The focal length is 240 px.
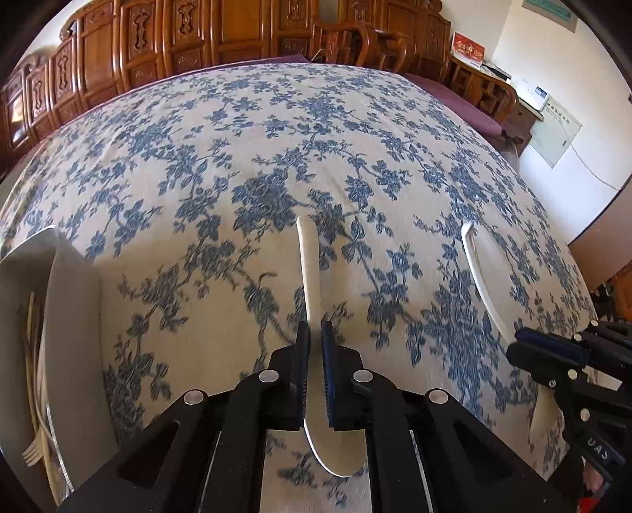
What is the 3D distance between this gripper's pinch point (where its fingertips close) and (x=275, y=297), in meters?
0.031

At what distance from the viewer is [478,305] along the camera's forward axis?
154 mm

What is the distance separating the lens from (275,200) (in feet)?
0.587

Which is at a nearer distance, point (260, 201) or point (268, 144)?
point (260, 201)

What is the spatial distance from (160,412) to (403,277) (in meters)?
0.176

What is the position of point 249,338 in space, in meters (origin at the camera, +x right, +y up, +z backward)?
(-0.037, -0.039, -0.127)

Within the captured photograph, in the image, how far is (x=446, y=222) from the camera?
0.630 feet

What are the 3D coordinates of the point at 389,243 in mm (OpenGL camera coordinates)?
(54, 18, -171)

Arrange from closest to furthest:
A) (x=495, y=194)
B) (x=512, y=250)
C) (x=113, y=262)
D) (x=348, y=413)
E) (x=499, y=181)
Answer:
(x=348, y=413), (x=113, y=262), (x=512, y=250), (x=495, y=194), (x=499, y=181)

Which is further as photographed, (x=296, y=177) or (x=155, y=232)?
(x=296, y=177)

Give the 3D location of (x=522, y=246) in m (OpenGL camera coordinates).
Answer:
(0.229, 0.024, -0.196)

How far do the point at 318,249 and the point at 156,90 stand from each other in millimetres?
502

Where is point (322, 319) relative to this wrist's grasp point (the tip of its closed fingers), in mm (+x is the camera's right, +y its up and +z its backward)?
(4, 6, -6)

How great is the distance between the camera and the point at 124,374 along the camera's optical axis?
0.337 ft

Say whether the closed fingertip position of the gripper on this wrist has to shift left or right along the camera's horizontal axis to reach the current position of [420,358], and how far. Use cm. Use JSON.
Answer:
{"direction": "right", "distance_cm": 6.4}

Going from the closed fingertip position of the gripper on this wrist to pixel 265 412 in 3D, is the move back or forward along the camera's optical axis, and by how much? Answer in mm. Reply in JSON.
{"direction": "back", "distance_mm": 63}

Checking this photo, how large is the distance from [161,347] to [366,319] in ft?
0.407

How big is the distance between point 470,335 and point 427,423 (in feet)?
0.373

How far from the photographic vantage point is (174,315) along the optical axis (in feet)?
0.416

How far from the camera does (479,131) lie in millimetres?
714

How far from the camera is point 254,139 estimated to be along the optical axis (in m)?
0.219

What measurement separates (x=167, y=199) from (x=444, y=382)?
244 millimetres

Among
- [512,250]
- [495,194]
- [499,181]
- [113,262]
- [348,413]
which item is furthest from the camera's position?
[499,181]

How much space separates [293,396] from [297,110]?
1.023 ft

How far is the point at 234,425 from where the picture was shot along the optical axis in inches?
2.18

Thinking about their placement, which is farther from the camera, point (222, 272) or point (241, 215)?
point (241, 215)

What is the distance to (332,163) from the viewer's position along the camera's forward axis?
210 millimetres
